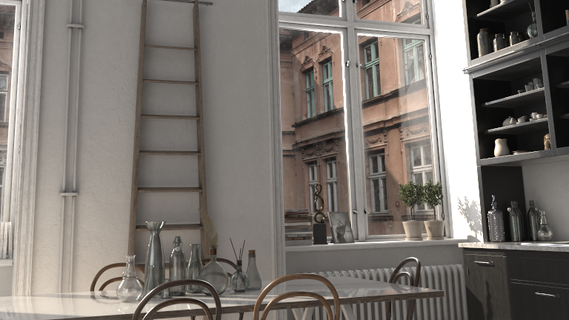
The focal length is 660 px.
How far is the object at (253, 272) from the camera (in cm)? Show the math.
Opposite edges: (251, 249), (255, 290)
True size ≈ 22.8 cm
Size in the image = √((255 − 251)² + (290 − 249)²) = 41 px
Depth = focal length × true size / size in the image = 660 × 22.8 / 41 = 367.0 cm
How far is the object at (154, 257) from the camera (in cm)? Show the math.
Opposite edges: (153, 221), (152, 290)
True size ≈ 37.3 cm
Size in the image = √((153 − 152)² + (290 − 221)²) = 69 px
Depth = focal length × true size / size in the image = 660 × 37.3 / 69 = 356.8 cm
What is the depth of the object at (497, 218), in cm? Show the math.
Opposite edges: (493, 195), (497, 242)
True size ≈ 35.9 cm
Size in the image = √((497 − 493)² + (242 − 195)²) = 47 px
Depth = focal length × true size / size in the image = 660 × 35.9 / 47 = 504.1 cm
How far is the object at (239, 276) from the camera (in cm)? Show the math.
Opposite edges: (243, 241), (242, 291)
True size ≈ 27.7 cm
Size in the image = √((243 − 242)² + (291 − 241)²) = 50 px
Depth = focal length × true size / size in the image = 660 × 27.7 / 50 = 365.6 cm
